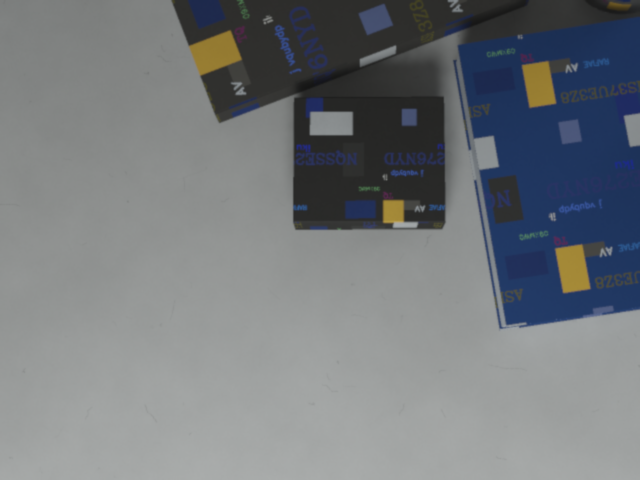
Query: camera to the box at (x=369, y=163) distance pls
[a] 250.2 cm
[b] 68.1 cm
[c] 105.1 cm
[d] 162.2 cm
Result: [b]
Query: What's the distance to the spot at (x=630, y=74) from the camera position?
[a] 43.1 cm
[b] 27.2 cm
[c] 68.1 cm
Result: [c]
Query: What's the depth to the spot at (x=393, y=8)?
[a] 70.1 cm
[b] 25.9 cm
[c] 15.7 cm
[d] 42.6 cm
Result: [a]
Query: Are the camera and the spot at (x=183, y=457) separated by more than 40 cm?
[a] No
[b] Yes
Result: [b]
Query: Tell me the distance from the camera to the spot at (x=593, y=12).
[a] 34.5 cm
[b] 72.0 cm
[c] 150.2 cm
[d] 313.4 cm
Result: [b]
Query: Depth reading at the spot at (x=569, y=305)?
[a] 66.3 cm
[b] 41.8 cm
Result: [a]
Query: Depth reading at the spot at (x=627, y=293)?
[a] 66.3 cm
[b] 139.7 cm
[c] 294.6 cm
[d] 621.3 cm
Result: [a]
